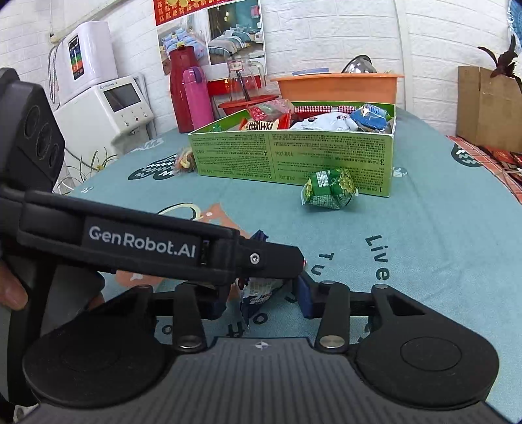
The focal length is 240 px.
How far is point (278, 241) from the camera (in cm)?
20.7
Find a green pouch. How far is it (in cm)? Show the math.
Location: (329, 189)
Edges: (305, 183), (357, 192)
Size in pixels = √((357 − 305)² + (192 − 183)²) = 53 px
True size ≈ 4.9 cm
Depth = focal length × true size ÷ size in pixels = 240 × 4.9 ÷ 53 = 22.2 cm
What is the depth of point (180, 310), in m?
0.07
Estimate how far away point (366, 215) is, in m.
0.21
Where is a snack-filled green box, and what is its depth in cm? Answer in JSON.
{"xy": [293, 156], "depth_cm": 26.4}
